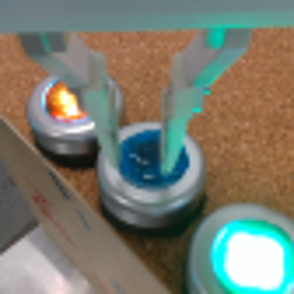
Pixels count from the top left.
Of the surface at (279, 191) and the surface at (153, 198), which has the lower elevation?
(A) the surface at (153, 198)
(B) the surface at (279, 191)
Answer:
(B)
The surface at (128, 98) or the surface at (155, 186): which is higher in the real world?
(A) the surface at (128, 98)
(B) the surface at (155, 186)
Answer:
(B)
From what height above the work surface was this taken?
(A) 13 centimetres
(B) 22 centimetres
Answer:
(B)
